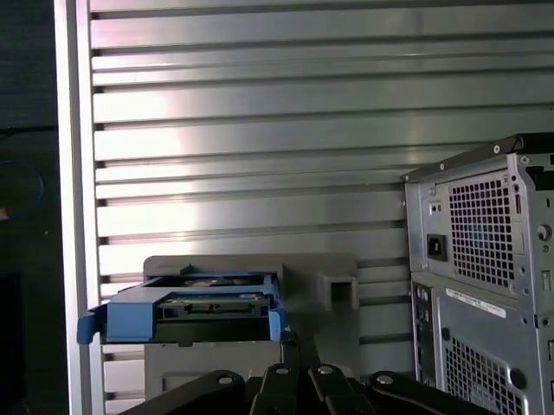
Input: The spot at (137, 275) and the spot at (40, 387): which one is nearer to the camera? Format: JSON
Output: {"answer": "spot at (137, 275)"}
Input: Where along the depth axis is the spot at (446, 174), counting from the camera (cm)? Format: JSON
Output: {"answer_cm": 28.4}
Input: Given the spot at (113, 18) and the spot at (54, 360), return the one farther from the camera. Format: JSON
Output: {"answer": "spot at (54, 360)"}
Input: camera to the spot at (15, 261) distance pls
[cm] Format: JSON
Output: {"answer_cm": 115.4}
